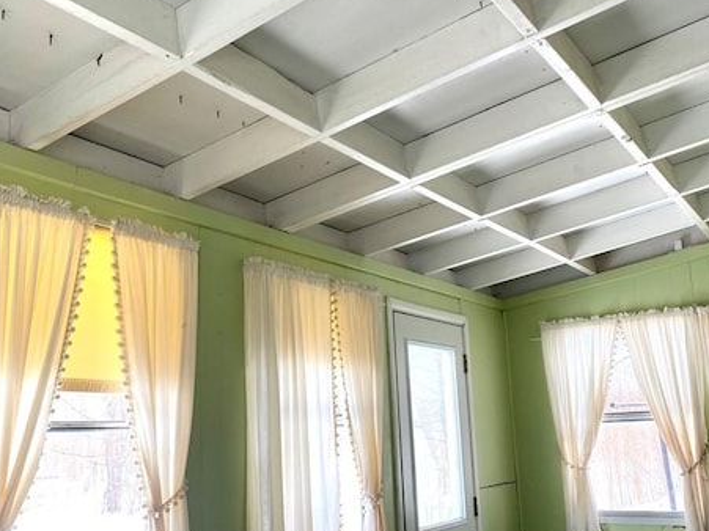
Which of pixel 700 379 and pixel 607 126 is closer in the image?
pixel 607 126

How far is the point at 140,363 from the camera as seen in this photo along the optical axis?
2.73 m

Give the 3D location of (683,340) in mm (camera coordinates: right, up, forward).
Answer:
(2093, -475, 5059)

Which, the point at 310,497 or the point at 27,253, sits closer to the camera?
the point at 27,253

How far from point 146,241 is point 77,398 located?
0.63 metres

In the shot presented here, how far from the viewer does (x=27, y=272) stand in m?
2.37

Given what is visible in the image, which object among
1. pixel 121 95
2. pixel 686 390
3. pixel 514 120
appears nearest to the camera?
pixel 121 95

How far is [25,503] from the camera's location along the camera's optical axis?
2352 millimetres

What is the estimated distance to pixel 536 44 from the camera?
2.47 metres

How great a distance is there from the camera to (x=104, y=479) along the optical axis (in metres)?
2.65

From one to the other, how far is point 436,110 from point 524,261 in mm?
2328

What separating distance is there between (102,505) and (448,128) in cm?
200

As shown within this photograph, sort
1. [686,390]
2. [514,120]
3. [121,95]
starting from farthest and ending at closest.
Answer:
1. [686,390]
2. [514,120]
3. [121,95]

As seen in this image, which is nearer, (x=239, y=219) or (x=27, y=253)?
(x=27, y=253)

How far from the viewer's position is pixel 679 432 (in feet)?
16.3

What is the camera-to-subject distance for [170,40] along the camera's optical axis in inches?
85.9

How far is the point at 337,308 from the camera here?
12.9 feet

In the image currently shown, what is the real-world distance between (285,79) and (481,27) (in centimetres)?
69

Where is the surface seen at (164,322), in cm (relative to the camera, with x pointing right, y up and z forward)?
(-71, -21, 285)

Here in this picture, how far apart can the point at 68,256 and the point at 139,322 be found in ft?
1.22

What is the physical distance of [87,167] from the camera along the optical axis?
2.78m

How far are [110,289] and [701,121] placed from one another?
2600mm

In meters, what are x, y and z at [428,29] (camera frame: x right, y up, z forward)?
(0.24, 0.77, 2.52)
